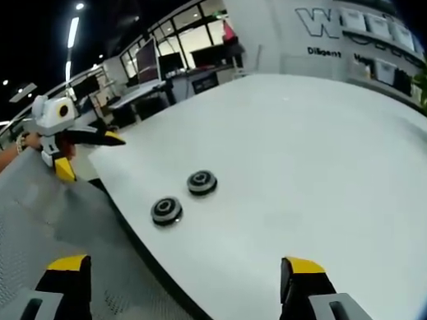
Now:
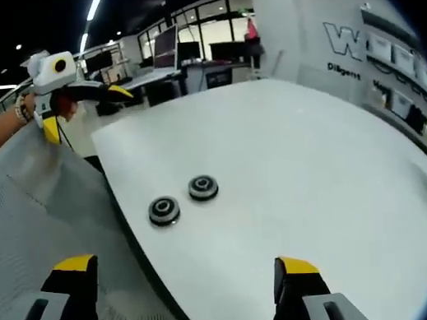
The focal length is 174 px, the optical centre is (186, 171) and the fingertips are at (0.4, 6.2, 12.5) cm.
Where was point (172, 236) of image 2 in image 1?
[176, 234]
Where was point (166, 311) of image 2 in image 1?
[182, 314]
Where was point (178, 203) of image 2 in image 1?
[179, 201]
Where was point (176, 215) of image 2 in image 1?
[178, 212]
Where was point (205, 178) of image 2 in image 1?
[202, 172]
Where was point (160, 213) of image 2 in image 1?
[162, 213]
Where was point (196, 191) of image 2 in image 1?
[195, 186]
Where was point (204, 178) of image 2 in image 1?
[201, 172]
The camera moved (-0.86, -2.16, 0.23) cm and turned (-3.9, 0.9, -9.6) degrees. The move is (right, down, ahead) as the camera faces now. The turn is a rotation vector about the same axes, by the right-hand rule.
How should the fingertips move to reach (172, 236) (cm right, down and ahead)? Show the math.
Match in image 1: (176, 234)
Lens distortion: small
With the camera's turn undone = (176, 234) rotated by (3.9, -0.9, 9.6) degrees = (164, 218)
Shift in y = 218 - 236 = -18 px
Pixels from centre = 218 - 171 = 47 px
Depth = (focal length * move down - pixels from centre * move ahead) / shift = (174 * (-2.16) - 47 * 0.23) / (-18) = (-375.84 - 10.81) / (-18) = -386.65 / (-18) = 21.5 cm
Right of the camera ~ -1.8 cm
Down from the camera ~ 8.4 cm
Offset = (right, down, depth) - fingertips = (-1.8, 8.4, 21.5) - (0.4, 6.2, 12.5) = (-2.2, 2.2, 9.0) cm
Between the fingers? no
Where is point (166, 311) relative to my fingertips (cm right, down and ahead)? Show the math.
Match in image 1: (182, 314)
Lens distortion: too large to triangulate
Depth ~ 14.0 cm
Right of the camera ~ -2.1 cm
Down from the camera ~ 14.8 cm
Offset = (right, down, depth) - fingertips = (-2.1, 14.8, 14.0) - (0.4, 6.2, 12.5) = (-2.5, 8.6, 1.5) cm
Between the fingers? no
